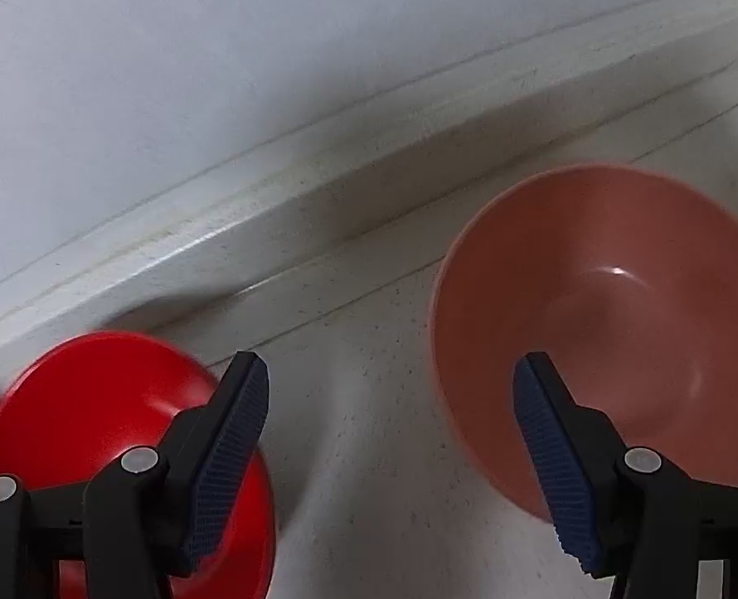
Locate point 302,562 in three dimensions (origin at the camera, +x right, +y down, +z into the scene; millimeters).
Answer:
(-26, 103, 178)

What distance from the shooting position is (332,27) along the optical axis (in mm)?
157

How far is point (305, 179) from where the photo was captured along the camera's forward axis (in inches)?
7.91

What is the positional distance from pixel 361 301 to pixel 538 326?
0.077m

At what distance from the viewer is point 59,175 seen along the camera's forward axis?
15.7 centimetres

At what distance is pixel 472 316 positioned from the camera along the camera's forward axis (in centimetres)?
17.2

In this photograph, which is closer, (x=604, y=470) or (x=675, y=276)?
(x=604, y=470)

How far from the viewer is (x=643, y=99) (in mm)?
240

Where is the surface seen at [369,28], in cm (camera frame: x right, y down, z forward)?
(-0.1, -9.6, 16.3)

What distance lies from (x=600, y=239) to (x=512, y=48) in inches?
3.60

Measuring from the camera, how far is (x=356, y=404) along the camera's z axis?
20.4 centimetres

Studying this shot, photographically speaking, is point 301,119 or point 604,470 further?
point 301,119

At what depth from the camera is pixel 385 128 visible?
201 millimetres

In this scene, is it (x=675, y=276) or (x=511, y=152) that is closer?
(x=675, y=276)

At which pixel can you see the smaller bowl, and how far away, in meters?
[99,415], 0.173 meters

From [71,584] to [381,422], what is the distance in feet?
0.526

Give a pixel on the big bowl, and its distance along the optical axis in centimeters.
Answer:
(613, 340), 18.4 centimeters

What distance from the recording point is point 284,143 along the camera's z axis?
0.192 m

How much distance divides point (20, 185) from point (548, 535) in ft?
0.762
